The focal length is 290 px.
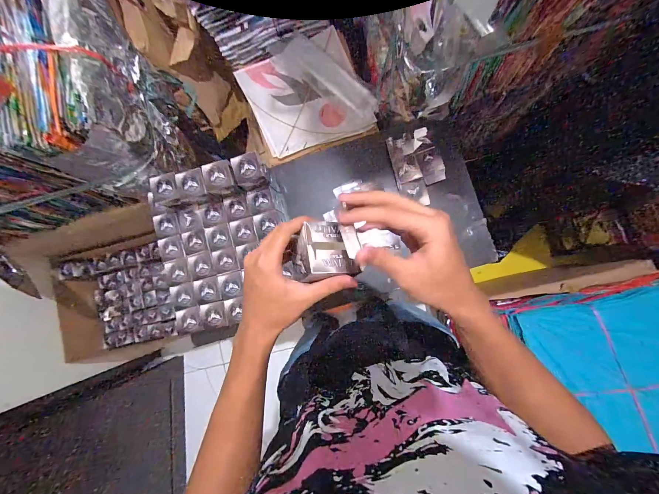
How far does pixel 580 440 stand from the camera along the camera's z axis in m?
0.283

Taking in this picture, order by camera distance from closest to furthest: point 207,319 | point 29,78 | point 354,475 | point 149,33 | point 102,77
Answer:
point 354,475 → point 29,78 → point 102,77 → point 207,319 → point 149,33

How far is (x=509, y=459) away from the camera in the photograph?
18.2 cm

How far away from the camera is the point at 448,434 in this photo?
209 millimetres

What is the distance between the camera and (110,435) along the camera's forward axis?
1120 mm

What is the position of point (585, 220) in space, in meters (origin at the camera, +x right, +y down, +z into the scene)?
(0.966, -0.100, 1.075)

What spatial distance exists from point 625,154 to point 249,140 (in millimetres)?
1328

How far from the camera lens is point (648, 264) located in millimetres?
946

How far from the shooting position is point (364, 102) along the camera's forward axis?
0.835m

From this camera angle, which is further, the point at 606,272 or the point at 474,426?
the point at 606,272

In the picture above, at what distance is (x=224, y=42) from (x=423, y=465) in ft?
3.760

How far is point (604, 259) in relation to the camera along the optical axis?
1.058 meters

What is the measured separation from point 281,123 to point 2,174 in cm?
62.6

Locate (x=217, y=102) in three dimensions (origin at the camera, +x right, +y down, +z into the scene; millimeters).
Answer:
(-418, -540, 1064)

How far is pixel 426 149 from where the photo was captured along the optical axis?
69.8 cm

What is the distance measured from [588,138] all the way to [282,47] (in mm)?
1081

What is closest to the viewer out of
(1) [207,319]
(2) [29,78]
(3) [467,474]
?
(3) [467,474]

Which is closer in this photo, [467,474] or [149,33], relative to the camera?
[467,474]

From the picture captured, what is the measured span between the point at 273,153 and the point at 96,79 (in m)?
0.433

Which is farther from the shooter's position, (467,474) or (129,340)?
(129,340)

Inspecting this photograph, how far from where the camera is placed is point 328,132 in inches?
33.51

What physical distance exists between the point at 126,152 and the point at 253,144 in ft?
2.157

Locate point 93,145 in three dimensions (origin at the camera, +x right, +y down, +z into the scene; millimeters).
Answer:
(-429, -184, 518)
